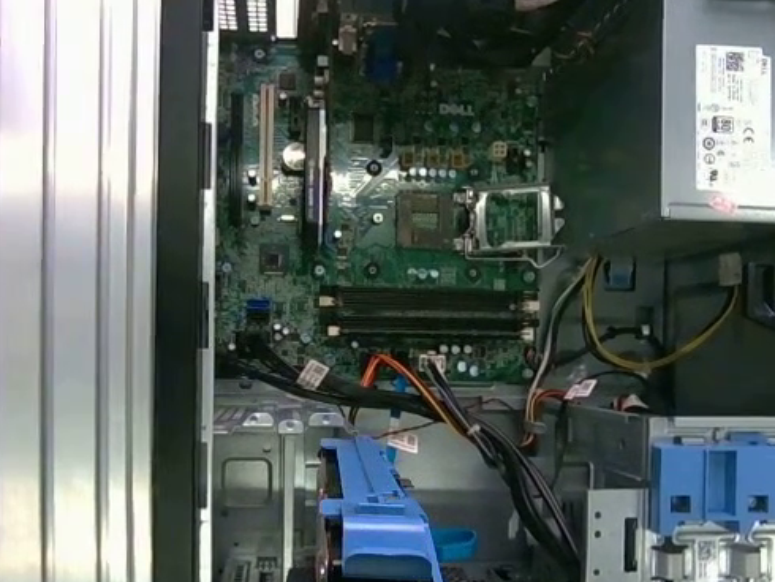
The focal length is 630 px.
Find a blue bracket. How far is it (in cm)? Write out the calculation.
Position in the image: (737, 483)
Opposite edges: (727, 440), (730, 529)
Apparent size = √((730 - 727)² + (529 - 440)²) = 89 px
Physical size ≈ 4.7 cm
Distance = focal length · physical size / apparent size = 630 · 4.7 / 89 = 33.3 cm
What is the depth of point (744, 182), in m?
0.334
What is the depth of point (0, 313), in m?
0.457
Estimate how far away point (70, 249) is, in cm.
46.1
